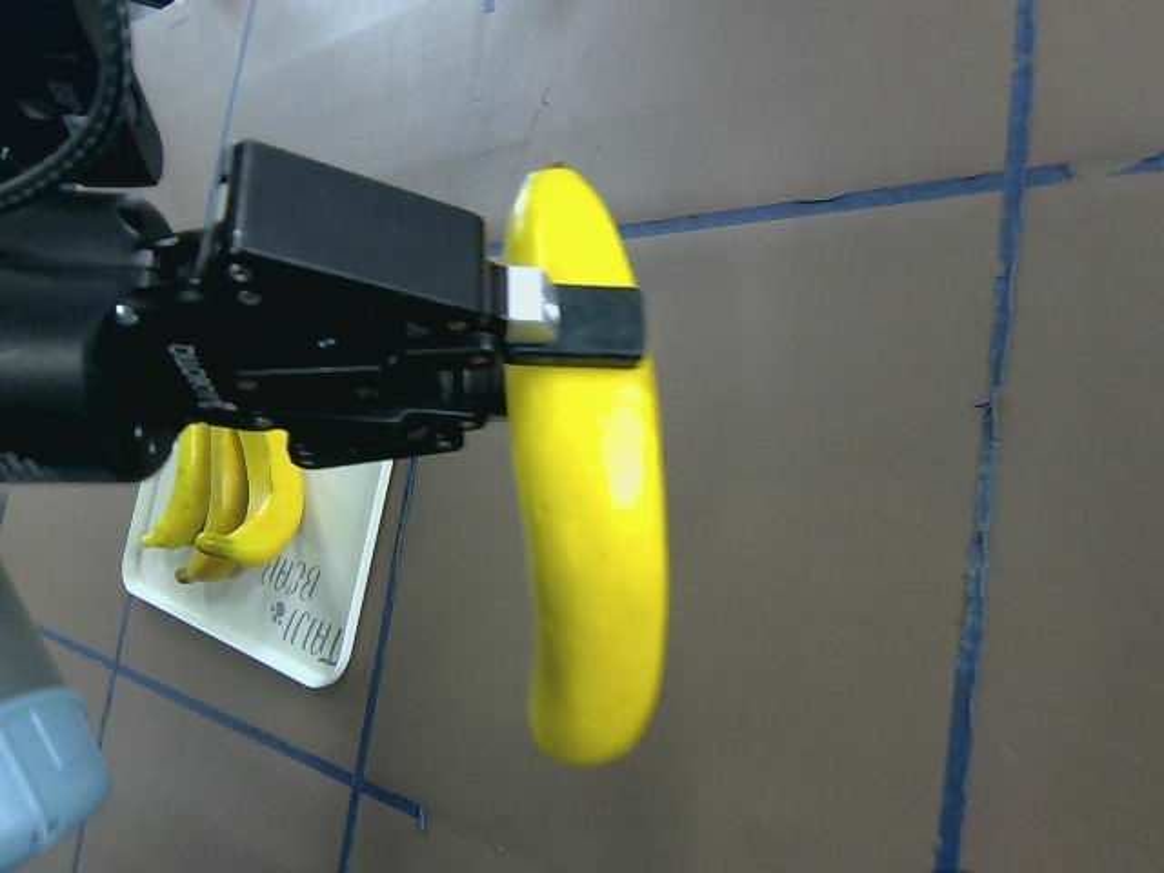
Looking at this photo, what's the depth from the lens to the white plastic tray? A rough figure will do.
About 68 cm
